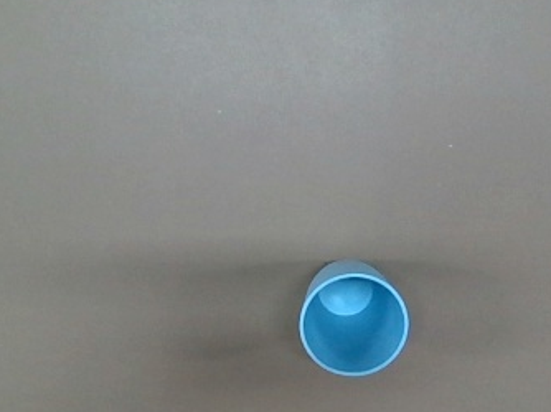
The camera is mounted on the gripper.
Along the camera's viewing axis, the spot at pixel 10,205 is 550 millimetres out.
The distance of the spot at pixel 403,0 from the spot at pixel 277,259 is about 234 millimetres.
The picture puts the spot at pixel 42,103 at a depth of 537 millimetres.
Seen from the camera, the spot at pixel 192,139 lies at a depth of 538 millimetres.
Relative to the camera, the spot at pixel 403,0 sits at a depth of 513 millimetres.
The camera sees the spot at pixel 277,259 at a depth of 549 millimetres.
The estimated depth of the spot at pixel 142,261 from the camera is 554 millimetres.
